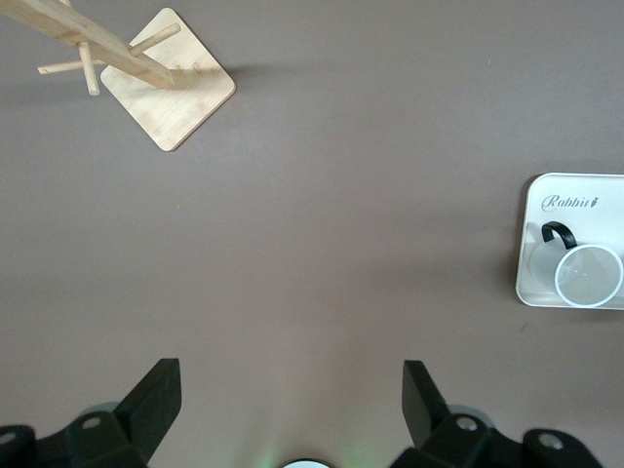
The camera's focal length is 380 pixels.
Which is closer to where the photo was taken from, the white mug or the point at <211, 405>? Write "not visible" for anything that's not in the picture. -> white mug
